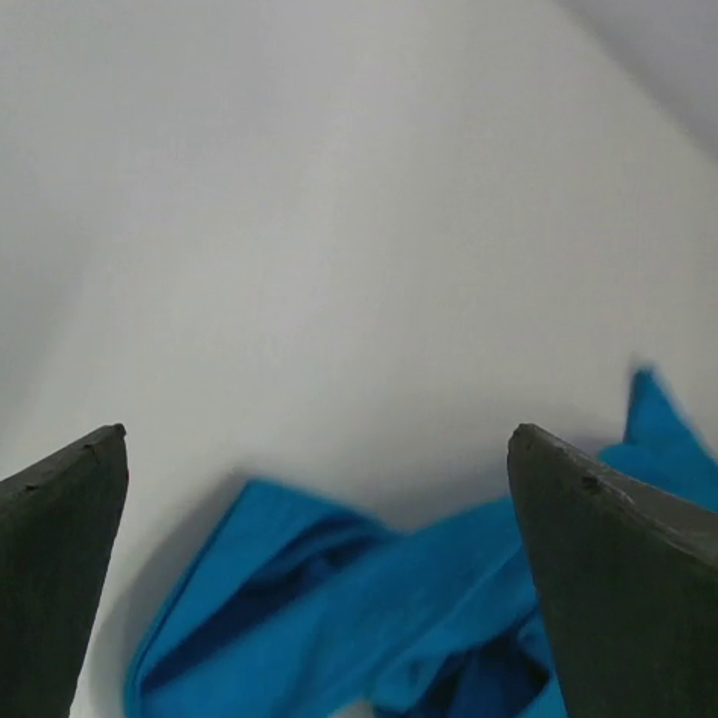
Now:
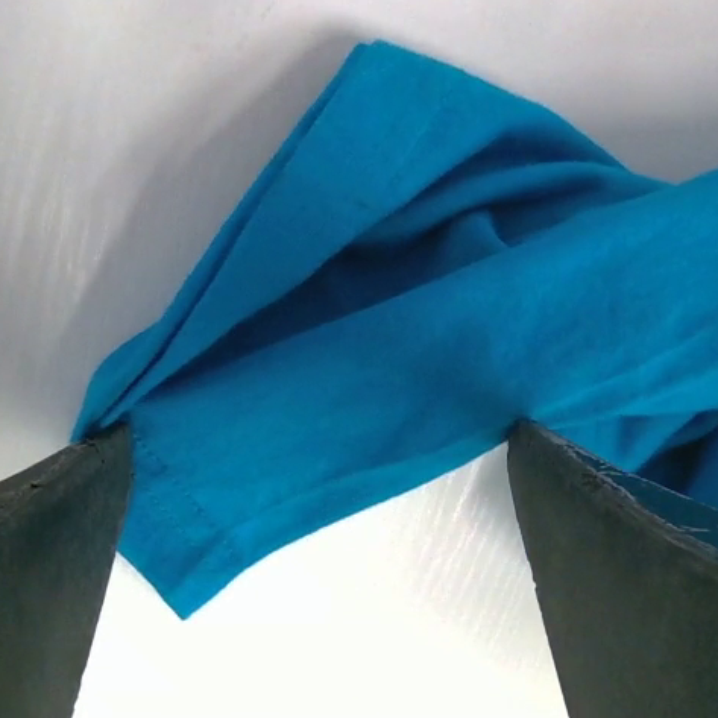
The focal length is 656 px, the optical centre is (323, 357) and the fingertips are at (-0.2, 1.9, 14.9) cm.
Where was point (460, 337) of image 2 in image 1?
[318, 628]
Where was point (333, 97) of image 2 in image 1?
[236, 508]
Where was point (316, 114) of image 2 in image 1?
[228, 518]
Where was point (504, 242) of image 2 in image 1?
[334, 571]
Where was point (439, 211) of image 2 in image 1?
[295, 560]
